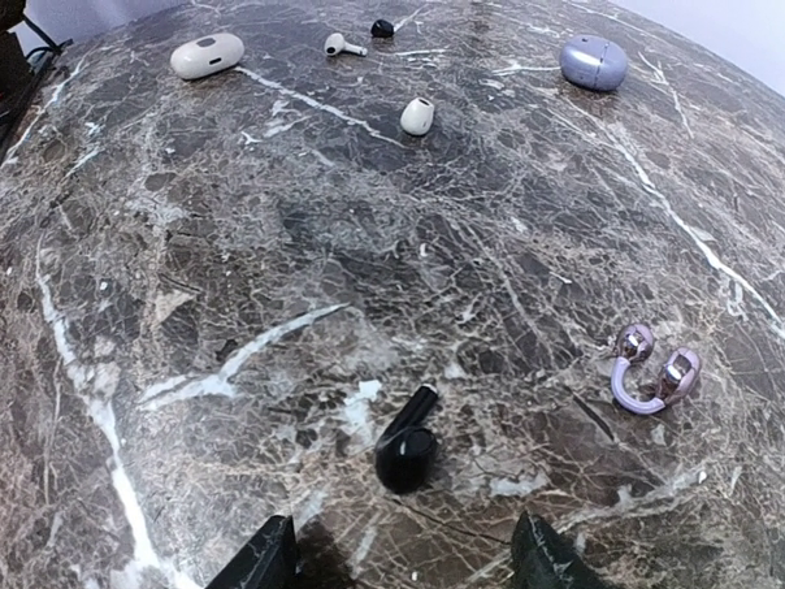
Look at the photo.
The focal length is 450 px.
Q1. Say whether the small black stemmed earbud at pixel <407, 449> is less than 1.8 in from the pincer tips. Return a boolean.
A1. true

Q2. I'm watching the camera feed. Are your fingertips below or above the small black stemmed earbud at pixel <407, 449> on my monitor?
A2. below

